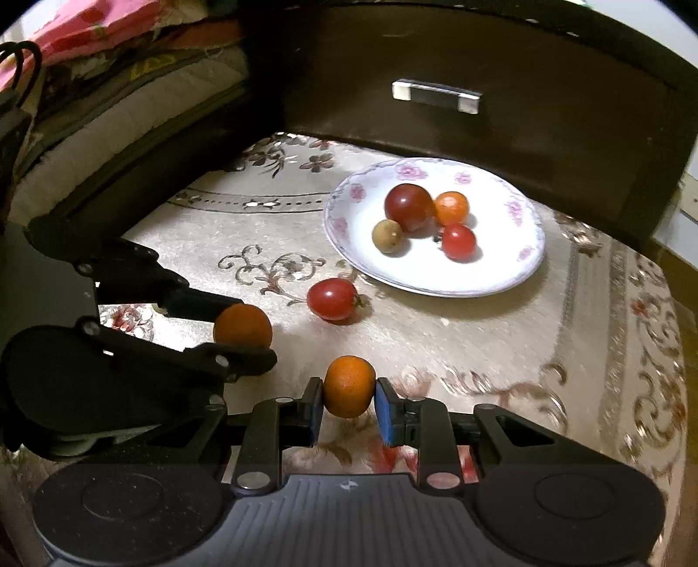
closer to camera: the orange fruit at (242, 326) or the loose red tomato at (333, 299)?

the orange fruit

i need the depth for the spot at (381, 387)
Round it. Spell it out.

twelve centimetres

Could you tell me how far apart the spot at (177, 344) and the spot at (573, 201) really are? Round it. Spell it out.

thirty-nine centimetres

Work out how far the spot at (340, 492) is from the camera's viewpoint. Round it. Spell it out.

five centimetres

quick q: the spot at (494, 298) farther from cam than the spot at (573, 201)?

no

